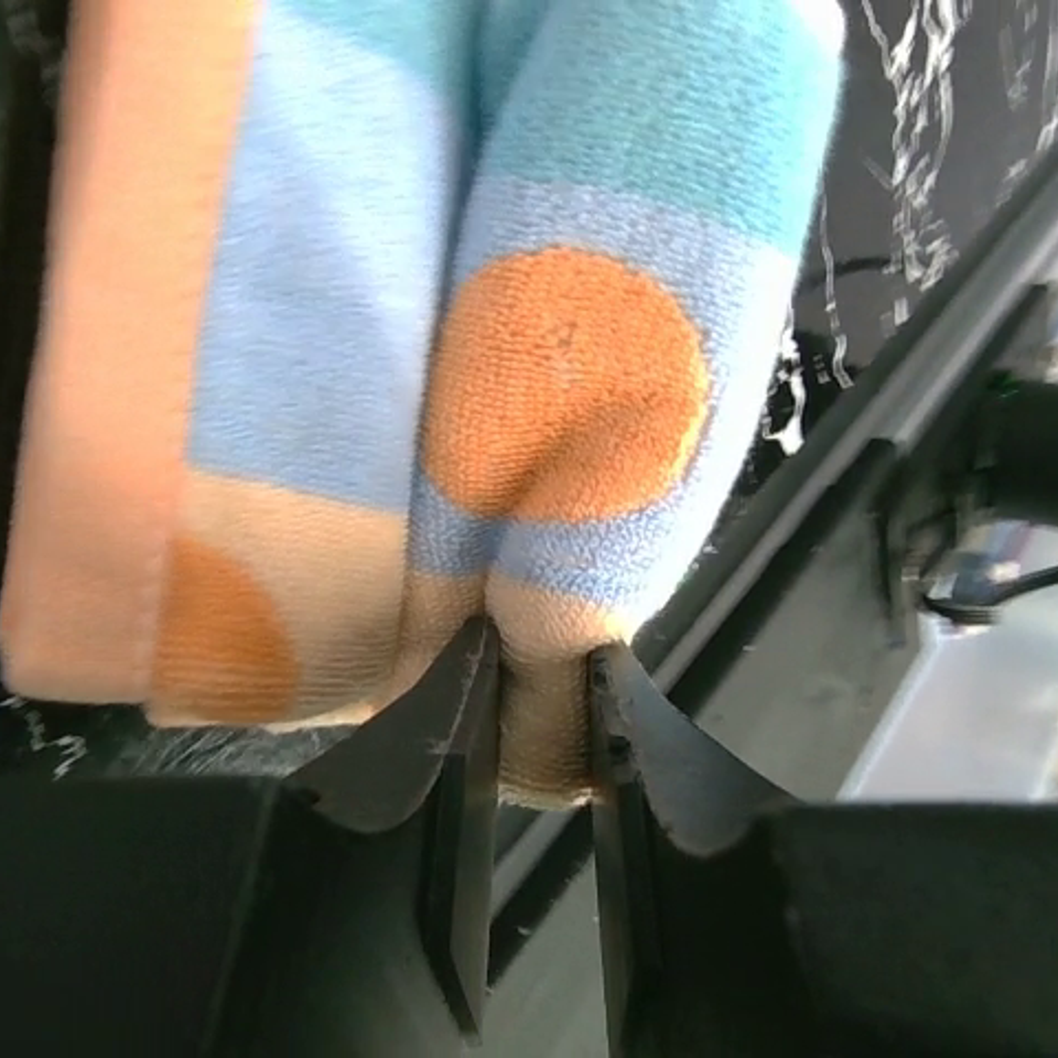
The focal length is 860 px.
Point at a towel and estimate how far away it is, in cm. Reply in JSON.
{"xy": [417, 285], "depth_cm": 12.0}
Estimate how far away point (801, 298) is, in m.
0.252
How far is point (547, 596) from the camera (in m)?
0.124
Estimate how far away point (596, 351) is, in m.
0.118
